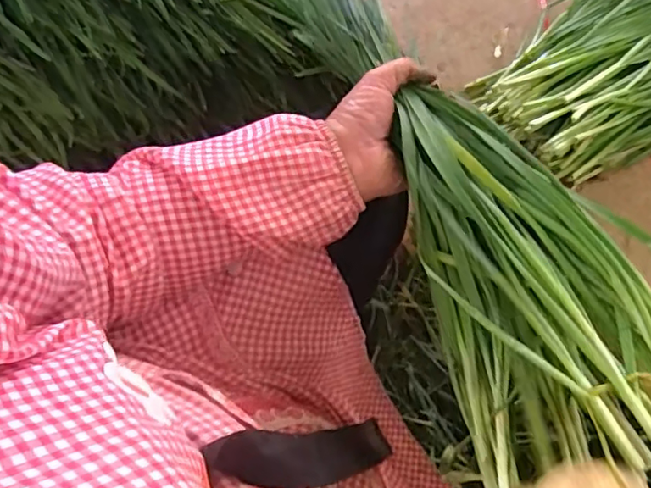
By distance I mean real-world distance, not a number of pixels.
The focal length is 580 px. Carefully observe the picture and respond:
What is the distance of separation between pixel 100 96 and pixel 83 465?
0.52m

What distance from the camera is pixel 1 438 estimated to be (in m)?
0.19

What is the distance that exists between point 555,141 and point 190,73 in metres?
0.45

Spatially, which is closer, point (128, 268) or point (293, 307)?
point (128, 268)

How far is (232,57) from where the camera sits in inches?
27.83

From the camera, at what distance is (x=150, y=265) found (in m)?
0.36

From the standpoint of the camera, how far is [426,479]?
1.815 feet

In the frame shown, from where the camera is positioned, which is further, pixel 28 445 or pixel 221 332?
pixel 221 332

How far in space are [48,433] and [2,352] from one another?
3.2 cm

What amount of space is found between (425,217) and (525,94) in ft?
0.54

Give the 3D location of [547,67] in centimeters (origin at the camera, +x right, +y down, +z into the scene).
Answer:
(17.9, -14.2, 44.7)

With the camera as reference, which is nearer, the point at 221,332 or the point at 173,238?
the point at 173,238

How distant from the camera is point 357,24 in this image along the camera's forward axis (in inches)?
17.46

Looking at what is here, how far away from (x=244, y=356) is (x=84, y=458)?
0.734ft

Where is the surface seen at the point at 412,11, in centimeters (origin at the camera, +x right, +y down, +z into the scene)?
(8.8, -23.2, 56.1)

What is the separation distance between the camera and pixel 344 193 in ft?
1.20

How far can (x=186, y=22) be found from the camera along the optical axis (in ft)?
2.19

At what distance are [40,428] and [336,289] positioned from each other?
0.855 ft

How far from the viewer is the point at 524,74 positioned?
17.81 inches

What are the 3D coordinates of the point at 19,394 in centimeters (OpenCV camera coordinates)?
(-10.3, 5.0, 21.2)

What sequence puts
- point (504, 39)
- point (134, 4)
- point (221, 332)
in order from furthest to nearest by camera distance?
point (134, 4), point (504, 39), point (221, 332)

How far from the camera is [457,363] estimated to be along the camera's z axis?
0.35 metres

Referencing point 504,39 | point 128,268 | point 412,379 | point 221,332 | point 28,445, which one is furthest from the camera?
point 412,379
